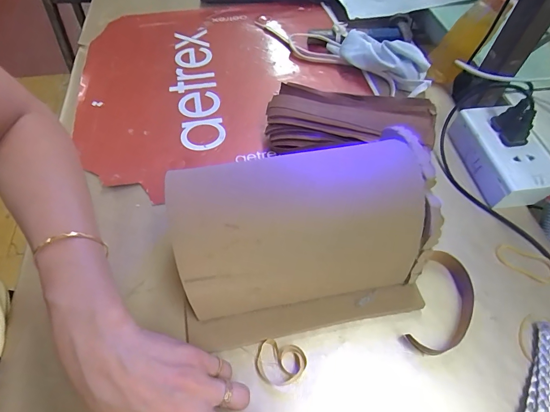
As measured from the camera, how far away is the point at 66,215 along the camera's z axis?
26.1 cm

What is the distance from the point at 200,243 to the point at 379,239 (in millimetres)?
133

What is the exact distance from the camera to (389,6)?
53.9 cm

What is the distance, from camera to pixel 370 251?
10.23 inches

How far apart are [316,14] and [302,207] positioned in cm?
47.8

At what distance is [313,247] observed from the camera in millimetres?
252

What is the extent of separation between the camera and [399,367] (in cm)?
27.9

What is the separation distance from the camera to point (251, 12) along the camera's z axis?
59.1cm

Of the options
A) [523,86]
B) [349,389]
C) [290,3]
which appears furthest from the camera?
[290,3]

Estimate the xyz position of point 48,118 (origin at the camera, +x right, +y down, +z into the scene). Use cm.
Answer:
(-20.4, -7.9, 30.3)

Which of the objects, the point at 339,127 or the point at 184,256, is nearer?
the point at 184,256

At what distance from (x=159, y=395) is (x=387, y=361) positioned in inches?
7.15

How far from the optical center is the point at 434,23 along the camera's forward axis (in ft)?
1.922

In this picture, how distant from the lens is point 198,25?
1.845 feet

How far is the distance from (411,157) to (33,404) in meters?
0.354

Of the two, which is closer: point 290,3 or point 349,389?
point 349,389

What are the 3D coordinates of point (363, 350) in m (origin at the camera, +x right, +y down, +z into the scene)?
(0.076, 0.124, 0.286)

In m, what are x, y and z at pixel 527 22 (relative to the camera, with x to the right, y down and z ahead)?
(0.265, -0.193, 0.352)

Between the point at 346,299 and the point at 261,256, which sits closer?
the point at 261,256

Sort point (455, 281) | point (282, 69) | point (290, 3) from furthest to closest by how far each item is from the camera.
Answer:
1. point (290, 3)
2. point (282, 69)
3. point (455, 281)

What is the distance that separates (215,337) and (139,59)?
0.428m

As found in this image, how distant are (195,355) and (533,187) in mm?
361

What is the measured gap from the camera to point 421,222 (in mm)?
254
